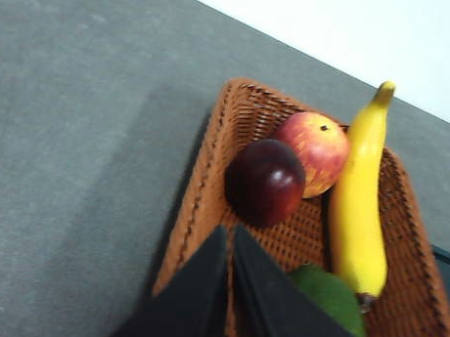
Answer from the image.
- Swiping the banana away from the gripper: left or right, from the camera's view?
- right
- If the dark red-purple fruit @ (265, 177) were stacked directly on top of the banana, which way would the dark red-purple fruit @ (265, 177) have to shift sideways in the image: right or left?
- right
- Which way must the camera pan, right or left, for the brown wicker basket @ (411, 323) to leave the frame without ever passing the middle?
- left
